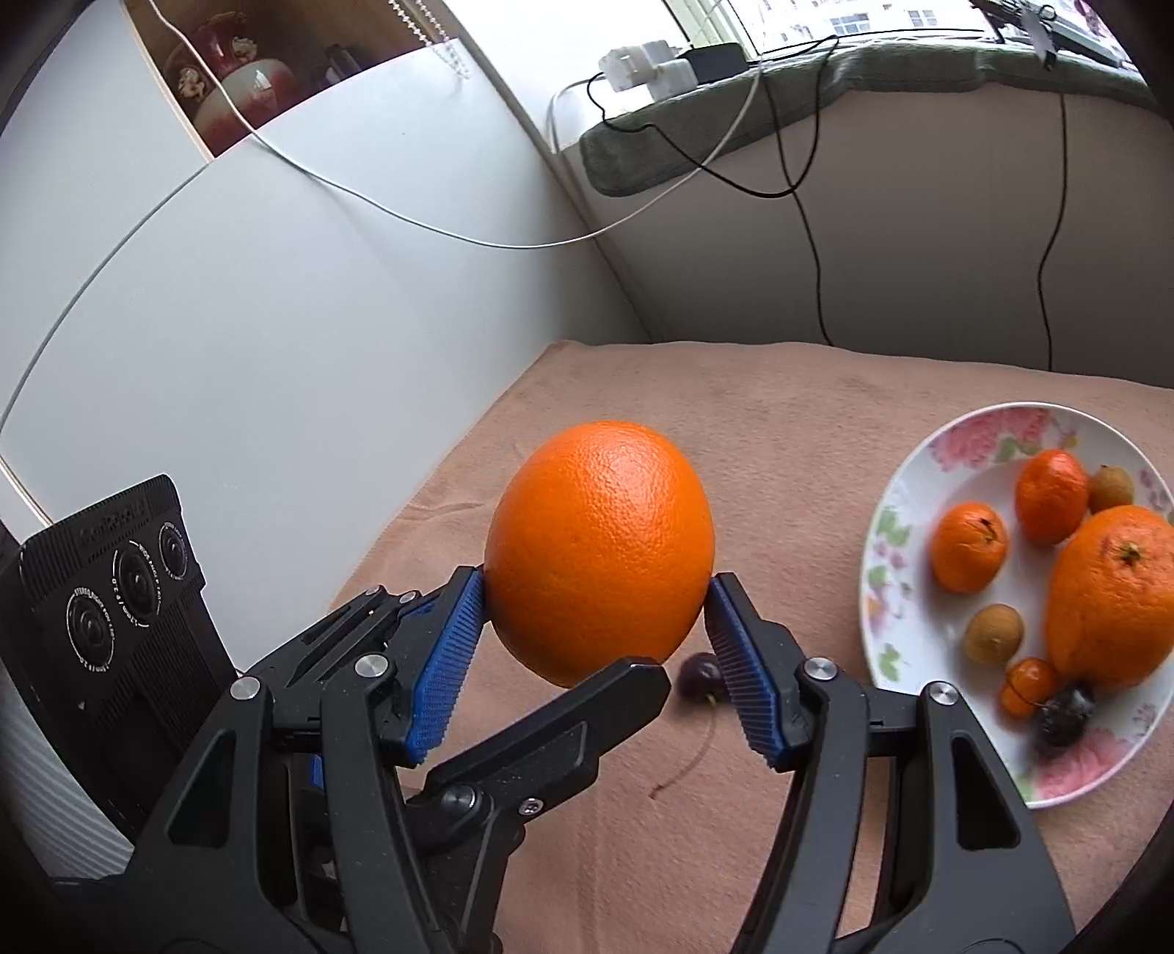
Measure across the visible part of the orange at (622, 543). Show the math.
True size ≈ 6.0 cm
Edges: (485, 579), (711, 520)
Apparent size = sqrt((711 - 485)^2 + (579 - 520)^2) = 234 px
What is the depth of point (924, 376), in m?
0.223
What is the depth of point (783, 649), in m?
0.081
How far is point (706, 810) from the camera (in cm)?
14.1
